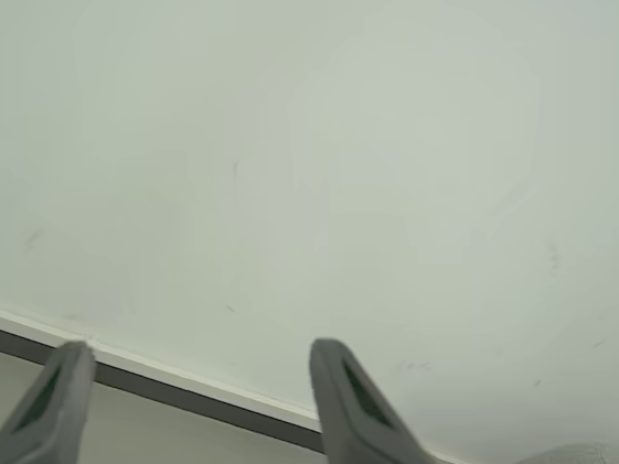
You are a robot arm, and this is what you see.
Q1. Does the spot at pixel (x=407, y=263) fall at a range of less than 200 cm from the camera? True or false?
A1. True

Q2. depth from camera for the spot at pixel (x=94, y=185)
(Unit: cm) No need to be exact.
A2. 63 cm

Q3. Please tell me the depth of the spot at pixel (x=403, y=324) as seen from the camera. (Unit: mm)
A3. 784 mm

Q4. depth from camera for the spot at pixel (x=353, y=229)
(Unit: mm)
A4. 709 mm

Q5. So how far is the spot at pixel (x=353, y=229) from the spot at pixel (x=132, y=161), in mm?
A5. 284 mm

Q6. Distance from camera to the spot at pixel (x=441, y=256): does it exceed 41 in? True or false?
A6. False

